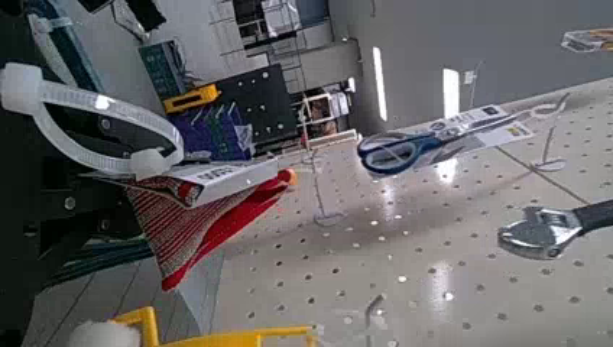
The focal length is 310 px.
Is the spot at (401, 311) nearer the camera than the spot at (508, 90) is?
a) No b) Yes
b
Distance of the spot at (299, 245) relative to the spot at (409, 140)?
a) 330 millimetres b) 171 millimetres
b
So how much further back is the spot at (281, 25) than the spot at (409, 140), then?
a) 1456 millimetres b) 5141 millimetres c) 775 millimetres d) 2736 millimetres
b
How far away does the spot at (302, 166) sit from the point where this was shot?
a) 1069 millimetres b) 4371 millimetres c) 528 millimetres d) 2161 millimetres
c
